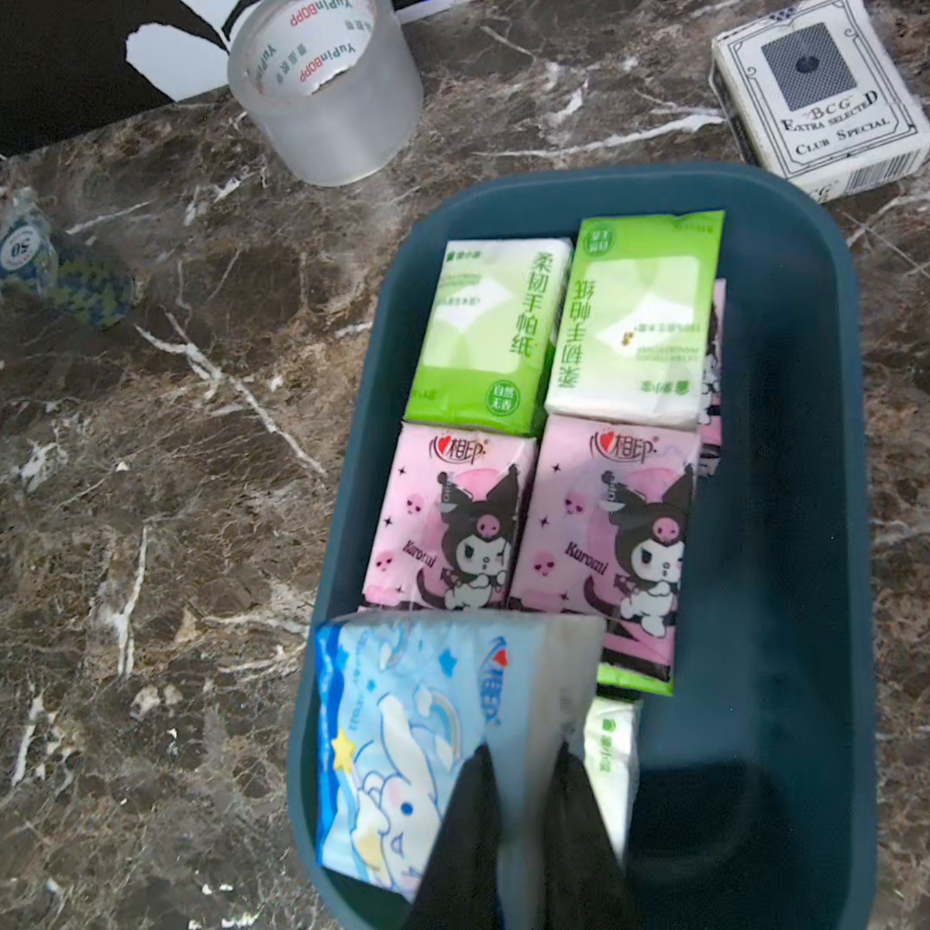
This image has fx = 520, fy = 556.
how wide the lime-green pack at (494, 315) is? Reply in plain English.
Looks like 0.049 m.
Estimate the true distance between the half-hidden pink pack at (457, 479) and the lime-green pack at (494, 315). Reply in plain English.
The distance is about 0.060 m.
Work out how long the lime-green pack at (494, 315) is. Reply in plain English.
0.072 m end to end.
